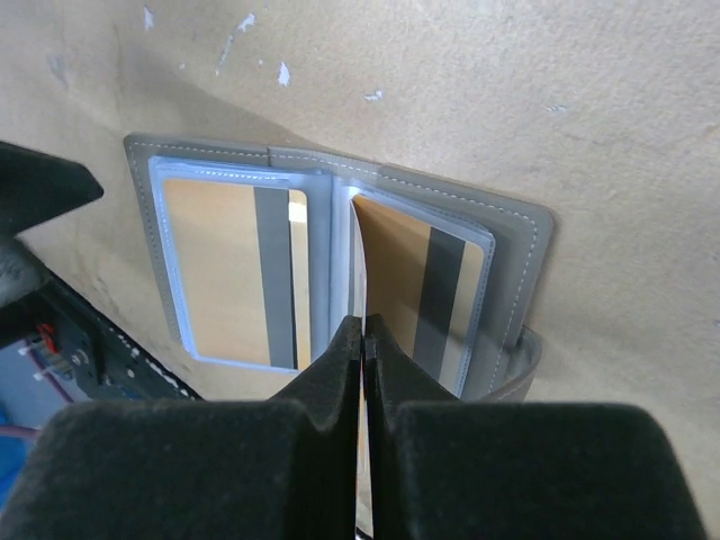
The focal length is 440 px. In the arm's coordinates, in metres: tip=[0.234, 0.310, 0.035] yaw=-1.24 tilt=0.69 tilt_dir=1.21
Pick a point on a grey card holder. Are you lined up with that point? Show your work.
Grey card holder: pixel (263, 263)
Going straight down, the gripper lands at: (388, 302)
Gap right in the picture: about -0.051 m
Gap up in the picture: about 0.007 m
Picture right, in the arm's axes = (cos(yaw), sin(yaw)) = (cos(-1.24), sin(-1.24)) = (0.325, -0.946)
Picture up, in the arm's axes = (-sin(yaw), cos(yaw)) = (0.946, 0.325)
Move = gap right * picture right + gap up * picture up = -0.051 * (0.325, -0.946) + 0.007 * (0.946, 0.325) = (-0.010, 0.051) m
Target = tip + move = (0.234, 0.310) + (-0.010, 0.051) = (0.224, 0.361) m
Length of the move = sqrt((-0.010)^2 + 0.051^2) = 0.052 m
Lined up (within 0.02 m)? 0.052 >= 0.02, so no
